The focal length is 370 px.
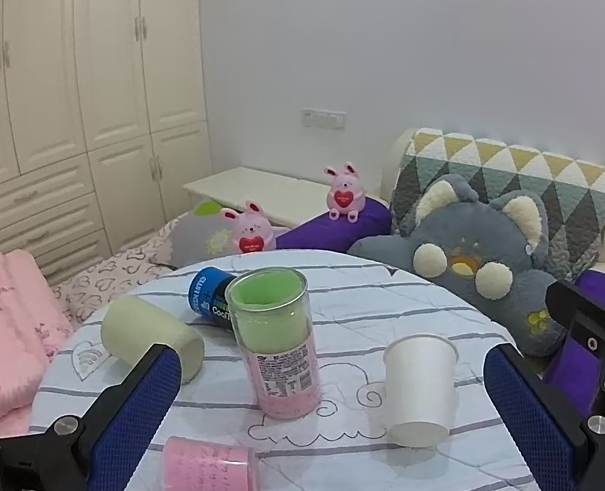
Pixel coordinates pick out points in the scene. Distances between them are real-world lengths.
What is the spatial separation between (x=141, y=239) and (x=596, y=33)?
2.31 meters

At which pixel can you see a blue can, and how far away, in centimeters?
[210, 298], 42.2 centimeters

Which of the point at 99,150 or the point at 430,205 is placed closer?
the point at 430,205

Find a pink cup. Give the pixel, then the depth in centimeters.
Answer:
(210, 474), 21.6 centimeters

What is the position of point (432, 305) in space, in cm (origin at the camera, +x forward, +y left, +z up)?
(44.9, -16.8, -7.9)

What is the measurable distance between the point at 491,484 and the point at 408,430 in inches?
3.50

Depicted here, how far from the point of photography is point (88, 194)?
1.71 metres

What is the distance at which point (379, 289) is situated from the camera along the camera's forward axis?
49.1 centimetres

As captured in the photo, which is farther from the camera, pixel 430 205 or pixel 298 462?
pixel 430 205

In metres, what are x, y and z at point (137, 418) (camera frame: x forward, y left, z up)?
(0.083, 0.045, -0.046)

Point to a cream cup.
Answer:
(154, 337)

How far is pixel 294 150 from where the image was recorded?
5.581 ft

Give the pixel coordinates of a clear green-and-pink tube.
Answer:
(275,343)

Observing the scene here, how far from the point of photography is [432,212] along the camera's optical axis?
3.113 ft

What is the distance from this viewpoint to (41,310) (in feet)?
2.86

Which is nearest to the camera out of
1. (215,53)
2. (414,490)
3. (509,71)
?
(414,490)

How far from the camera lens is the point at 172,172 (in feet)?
6.75

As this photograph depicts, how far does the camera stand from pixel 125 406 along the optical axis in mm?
79

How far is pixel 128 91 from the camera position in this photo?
170.2 centimetres

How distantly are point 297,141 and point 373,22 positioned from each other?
67.3cm

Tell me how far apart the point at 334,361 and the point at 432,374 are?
12.7 cm
